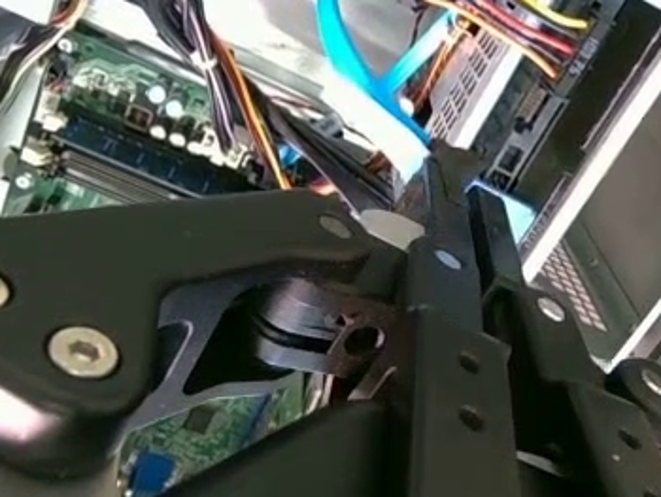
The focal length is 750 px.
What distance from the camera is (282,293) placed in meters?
0.108

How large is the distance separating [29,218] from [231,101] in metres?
0.219

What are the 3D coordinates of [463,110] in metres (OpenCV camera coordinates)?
(0.042, -0.043, 0.233)

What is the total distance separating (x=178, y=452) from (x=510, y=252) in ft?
1.195

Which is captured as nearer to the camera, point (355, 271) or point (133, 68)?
point (355, 271)

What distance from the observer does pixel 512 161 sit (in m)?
0.222

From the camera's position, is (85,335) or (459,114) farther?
(459,114)

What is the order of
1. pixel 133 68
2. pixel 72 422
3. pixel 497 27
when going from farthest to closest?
1. pixel 133 68
2. pixel 497 27
3. pixel 72 422

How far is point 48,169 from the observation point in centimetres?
35.4

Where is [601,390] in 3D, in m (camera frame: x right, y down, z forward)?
(0.037, 0.019, 0.099)

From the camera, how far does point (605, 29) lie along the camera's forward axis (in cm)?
19.2

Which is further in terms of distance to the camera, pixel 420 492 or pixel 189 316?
pixel 189 316

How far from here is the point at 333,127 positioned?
31.4 cm

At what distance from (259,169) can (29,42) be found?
0.111m

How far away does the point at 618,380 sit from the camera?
0.113 m

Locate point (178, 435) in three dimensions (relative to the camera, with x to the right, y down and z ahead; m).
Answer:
(-0.089, 0.111, 0.449)

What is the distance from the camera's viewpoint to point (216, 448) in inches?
17.87

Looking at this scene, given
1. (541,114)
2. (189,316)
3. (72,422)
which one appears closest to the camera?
(72,422)

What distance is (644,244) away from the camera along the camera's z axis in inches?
11.18

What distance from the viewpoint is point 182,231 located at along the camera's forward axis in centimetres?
9.7

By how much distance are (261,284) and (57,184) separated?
30.1 centimetres

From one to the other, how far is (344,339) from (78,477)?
0.047m

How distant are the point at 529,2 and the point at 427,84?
0.317 feet
